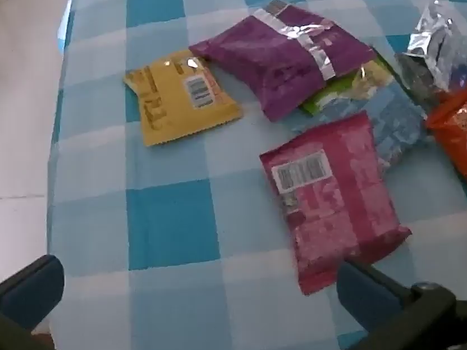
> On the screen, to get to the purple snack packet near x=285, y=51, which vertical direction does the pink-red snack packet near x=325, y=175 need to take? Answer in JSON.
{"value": "up"}
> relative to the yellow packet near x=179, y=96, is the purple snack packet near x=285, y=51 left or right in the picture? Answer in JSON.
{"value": "right"}
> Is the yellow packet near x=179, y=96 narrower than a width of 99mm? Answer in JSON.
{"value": true}
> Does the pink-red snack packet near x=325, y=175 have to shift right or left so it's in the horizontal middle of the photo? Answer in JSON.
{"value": "left"}
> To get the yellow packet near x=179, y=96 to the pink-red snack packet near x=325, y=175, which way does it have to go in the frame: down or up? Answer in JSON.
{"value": "down"}
